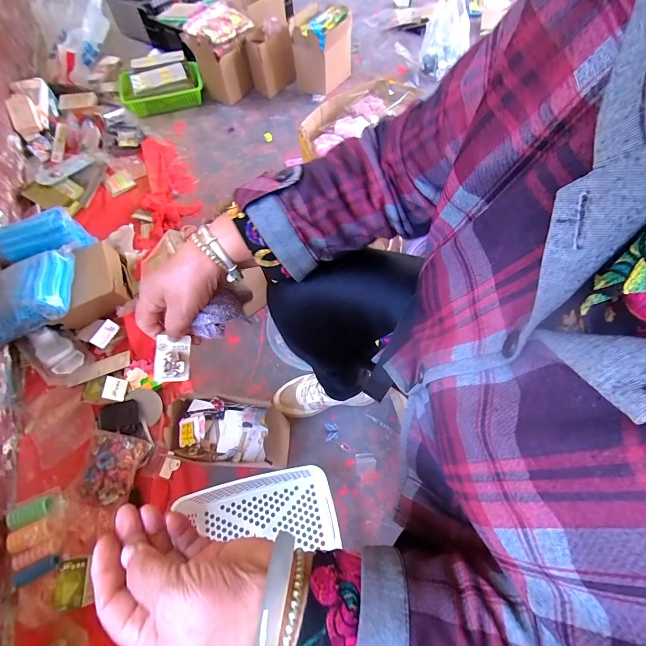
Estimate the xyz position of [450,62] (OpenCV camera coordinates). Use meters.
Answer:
(0.572, -1.152, 1.478)

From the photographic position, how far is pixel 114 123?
141.6cm

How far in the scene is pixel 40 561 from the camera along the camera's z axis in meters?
0.632

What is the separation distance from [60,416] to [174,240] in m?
0.582

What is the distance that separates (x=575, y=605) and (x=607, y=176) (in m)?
0.199

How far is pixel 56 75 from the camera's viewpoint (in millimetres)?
1598

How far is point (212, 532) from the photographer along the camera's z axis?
64.8 centimetres

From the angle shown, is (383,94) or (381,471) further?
(383,94)

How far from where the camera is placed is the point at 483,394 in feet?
0.674

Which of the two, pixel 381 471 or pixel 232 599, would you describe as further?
pixel 381 471

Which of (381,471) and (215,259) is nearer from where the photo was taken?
(215,259)

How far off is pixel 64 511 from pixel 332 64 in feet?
5.836

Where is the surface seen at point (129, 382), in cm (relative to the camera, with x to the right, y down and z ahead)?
(-46.8, 14.8, 79.9)

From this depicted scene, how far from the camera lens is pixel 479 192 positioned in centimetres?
23.3

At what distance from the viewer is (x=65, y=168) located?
49.51 inches

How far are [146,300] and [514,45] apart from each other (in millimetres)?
339

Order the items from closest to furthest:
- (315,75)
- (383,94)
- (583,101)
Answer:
(583,101)
(383,94)
(315,75)

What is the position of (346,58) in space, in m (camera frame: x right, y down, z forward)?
(0.107, -1.142, 1.463)

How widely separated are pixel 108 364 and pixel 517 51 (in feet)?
3.249

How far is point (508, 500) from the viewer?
0.576 feet

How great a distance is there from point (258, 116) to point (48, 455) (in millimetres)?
1398

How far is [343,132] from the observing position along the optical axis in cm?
89.8

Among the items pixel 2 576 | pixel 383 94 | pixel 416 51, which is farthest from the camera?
pixel 416 51
